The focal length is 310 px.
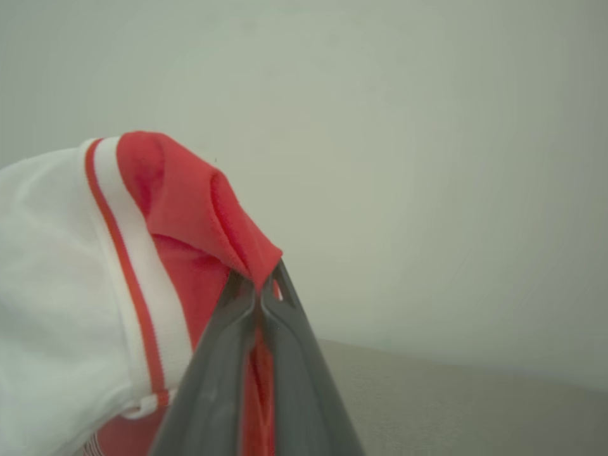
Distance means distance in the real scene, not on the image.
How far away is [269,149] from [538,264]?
1.970 feet

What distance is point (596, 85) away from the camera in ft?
1.890

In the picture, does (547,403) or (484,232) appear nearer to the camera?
(547,403)

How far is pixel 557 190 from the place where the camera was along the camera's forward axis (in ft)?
2.067

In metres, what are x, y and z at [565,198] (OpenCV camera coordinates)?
(0.507, -0.056, 0.634)

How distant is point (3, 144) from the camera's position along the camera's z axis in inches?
22.48

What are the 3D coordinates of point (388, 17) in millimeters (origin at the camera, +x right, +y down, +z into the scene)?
(142, -356, 552)

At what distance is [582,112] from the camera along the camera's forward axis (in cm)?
59.0

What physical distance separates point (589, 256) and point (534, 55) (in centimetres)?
41.7

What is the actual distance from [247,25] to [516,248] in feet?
2.209

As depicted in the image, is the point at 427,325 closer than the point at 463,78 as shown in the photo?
No

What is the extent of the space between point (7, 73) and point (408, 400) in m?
0.928

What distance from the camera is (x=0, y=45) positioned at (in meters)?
0.529

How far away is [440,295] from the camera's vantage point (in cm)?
68.3

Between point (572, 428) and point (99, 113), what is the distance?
3.232 ft

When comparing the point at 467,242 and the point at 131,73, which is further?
the point at 467,242

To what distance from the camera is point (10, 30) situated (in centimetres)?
52.4

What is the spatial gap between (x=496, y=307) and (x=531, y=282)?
3.35 inches

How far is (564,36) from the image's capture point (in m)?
0.553

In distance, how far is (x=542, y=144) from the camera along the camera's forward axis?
0.605 meters

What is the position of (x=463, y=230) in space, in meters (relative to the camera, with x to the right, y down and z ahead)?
(0.319, 0.007, 0.648)
